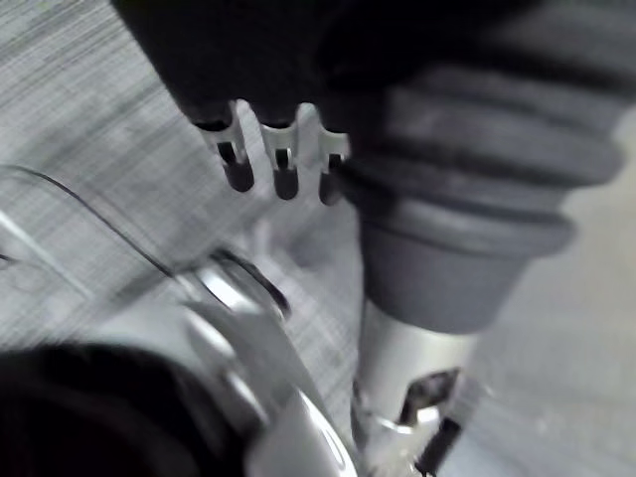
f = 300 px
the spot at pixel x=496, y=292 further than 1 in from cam yes
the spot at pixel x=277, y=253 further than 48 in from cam no
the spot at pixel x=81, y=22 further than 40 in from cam no
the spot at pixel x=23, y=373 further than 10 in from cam no
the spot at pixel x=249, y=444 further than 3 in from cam yes
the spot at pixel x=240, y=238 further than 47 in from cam no
